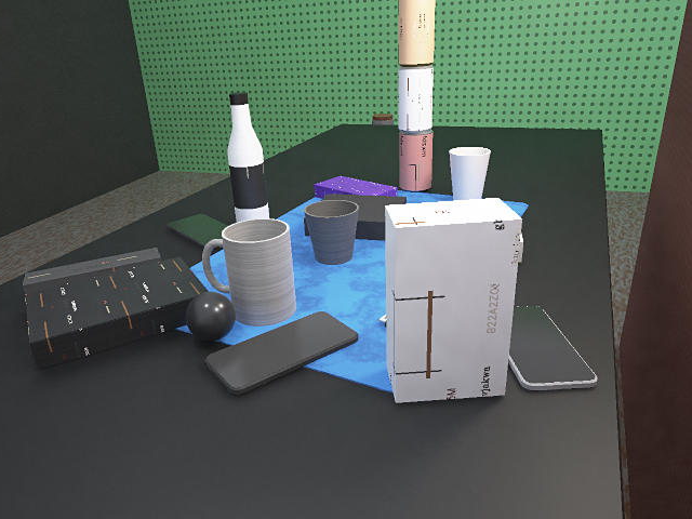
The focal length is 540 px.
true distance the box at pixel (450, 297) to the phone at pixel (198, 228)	59.9 centimeters.
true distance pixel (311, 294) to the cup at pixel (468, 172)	44.3 centimeters.
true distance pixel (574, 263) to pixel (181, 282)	54.4 centimeters.
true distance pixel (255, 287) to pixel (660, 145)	138.9 centimeters.
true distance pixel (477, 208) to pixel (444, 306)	8.9 centimeters.
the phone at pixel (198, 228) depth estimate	94.1 centimeters.
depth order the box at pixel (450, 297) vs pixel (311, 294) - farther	Pixel (311, 294).
